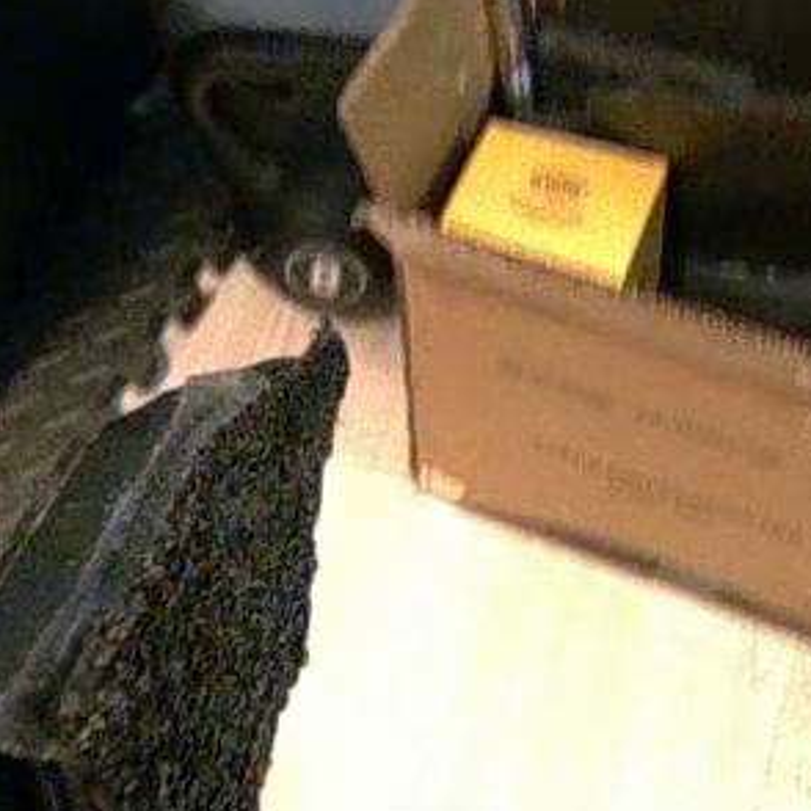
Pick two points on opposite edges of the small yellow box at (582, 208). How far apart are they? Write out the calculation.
Physical size ≈ 11.3 cm
Endpoints: (460, 178), (660, 228)
Size in pixels = √((660 − 460)² + (228 − 178)²) = 206 px
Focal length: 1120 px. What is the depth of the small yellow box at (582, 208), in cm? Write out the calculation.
Depth = focal length × physical size ÷ size in pixels = 1120 × 11.3 ÷ 206 = 61.4 cm
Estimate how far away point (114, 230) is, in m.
0.932
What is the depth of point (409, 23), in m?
0.547
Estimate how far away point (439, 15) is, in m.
0.572
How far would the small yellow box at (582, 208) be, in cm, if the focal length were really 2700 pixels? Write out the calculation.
Depth = focal length × physical size ÷ size in pixels = 2700 × 11.3 ÷ 206 = 148.1 cm
